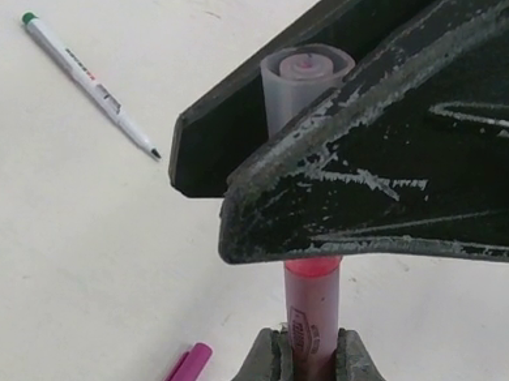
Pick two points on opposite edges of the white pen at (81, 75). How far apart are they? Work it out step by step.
Actual size ≈ 13.5 cm
Edges: (24, 15), (160, 157)
Apparent size = √((160 − 24)² + (157 − 15)²) = 197 px
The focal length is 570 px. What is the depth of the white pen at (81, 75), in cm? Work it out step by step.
Distance = focal length × actual size / apparent size = 570 × 13.5 / 197 = 39.1 cm
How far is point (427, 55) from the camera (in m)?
0.08
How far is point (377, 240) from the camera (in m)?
0.10
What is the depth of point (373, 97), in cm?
8.1
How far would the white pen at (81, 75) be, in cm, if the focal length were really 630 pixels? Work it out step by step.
Distance = focal length × actual size / apparent size = 630 × 13.5 / 197 = 43.2 cm
